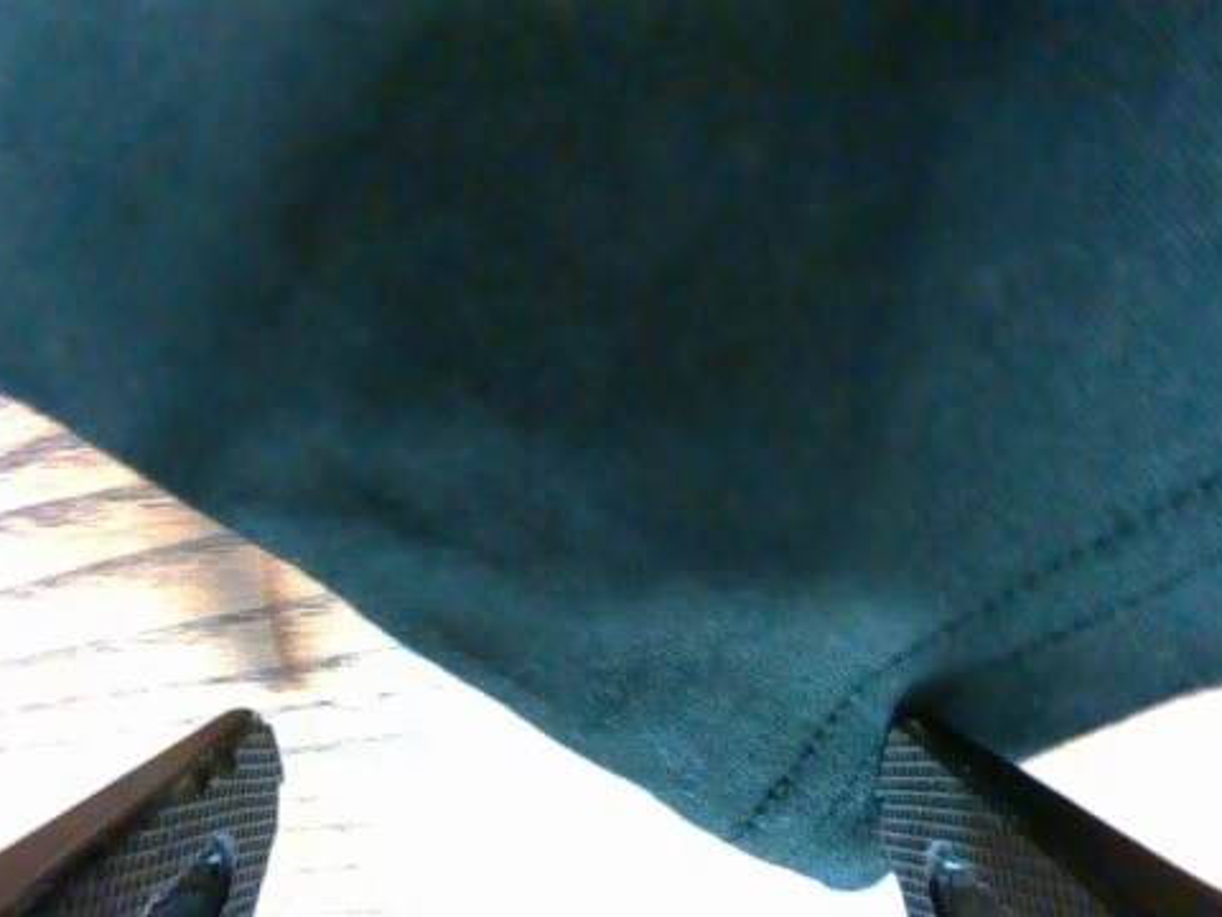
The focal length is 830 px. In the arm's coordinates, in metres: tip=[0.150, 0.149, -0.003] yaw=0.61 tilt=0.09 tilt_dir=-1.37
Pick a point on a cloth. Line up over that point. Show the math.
Cloth: pixel (780, 352)
Spot straight below the gripper: (579, 716)
Error right in the picture ≈ 0.019 m
Error up in the picture ≈ 0.046 m
Picture right, in the arm's axes = (cos(yaw), sin(yaw)) = (cos(0.61), sin(0.61)) = (0.820, 0.573)
Picture up, in the arm's axes = (-sin(yaw), cos(yaw)) = (-0.573, 0.820)
Move = error right × picture right + error up × picture up = 0.019 × (0.820, 0.573) + 0.046 × (-0.573, 0.820) = (-0.011, 0.049) m
Target = tip + move = (0.150, 0.149) + (-0.011, 0.049) = (0.139, 0.198) m
Distance to move = √((-0.011)² + 0.049²) = 0.050 m
Lined up before the move (within 0.02 m)? 0.050 ≥ 0.02, so no
